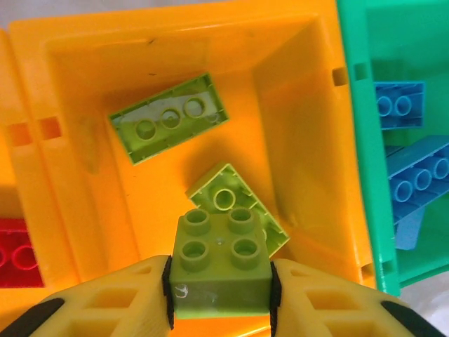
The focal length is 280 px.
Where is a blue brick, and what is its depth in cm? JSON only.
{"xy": [400, 98], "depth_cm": 18.5}
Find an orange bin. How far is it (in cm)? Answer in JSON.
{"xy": [102, 213], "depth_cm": 10.9}
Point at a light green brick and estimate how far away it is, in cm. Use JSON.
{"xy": [222, 191], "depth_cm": 16.6}
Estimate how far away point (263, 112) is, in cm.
18.1
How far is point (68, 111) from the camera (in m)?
0.099
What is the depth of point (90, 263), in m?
0.099
